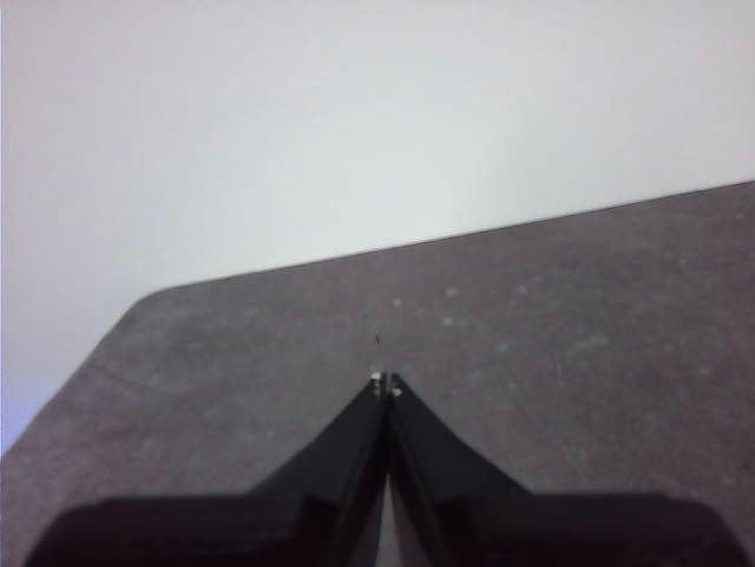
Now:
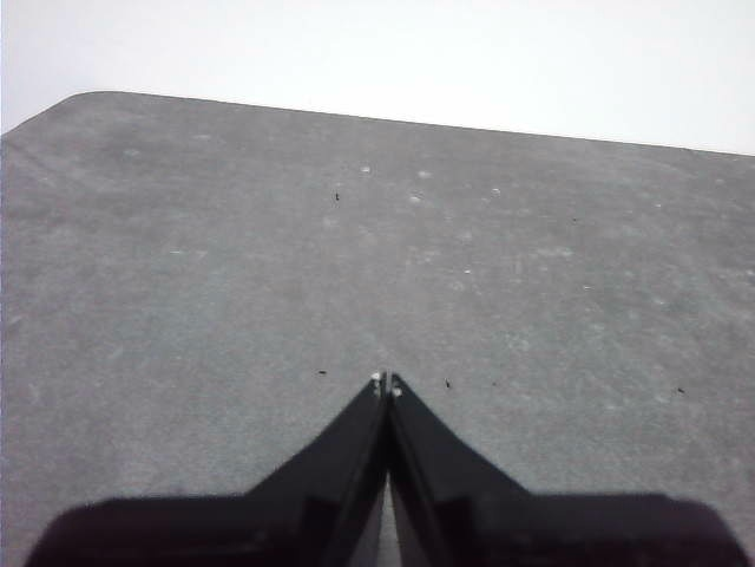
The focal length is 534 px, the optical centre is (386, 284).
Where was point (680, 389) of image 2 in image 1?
[744, 465]
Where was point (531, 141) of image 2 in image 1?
[544, 227]
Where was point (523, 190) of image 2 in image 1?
[547, 283]
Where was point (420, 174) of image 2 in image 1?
[448, 293]
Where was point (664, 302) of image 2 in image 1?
[711, 370]
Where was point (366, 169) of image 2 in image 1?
[398, 302]
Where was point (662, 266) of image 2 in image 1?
[700, 329]
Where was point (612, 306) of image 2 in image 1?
[660, 388]
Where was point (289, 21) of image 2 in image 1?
[302, 191]
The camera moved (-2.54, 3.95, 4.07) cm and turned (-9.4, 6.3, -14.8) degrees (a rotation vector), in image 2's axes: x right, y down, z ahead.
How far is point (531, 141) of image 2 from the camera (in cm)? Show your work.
In image 1: (544, 227)
Lens distortion: small
Without the rotation = (544, 227) rotated by (9.4, -6.3, 14.8) degrees = (506, 175)
Disparity in y = 175 - 141 = 34 px
Pixels from centre = 175 - 284 = -109 px
Depth = (focal length × move down - pixels from centre × move ahead) / disparity = (534 × 3.95 - (-109) × 4.07) / 34 = (2109.3 - (-443.63)) / 34 = 2552.93 / 34 = 75.1 cm
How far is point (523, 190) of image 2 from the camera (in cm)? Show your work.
In image 1: (547, 283)
Lens distortion: small
Without the rotation = (547, 283) rotated by (9.4, -6.3, 14.8) degrees = (492, 230)
Disparity in y = 230 - 190 = 40 px
Pixels from centre = 230 - 284 = -54 px
Depth = (focal length × move down - pixels from centre × move ahead) / disparity = (534 × 3.95 - (-54) × 4.07) / 40 = (2109.3 - (-219.78)) / 40 = 2329.08 / 40 = 58.2 cm
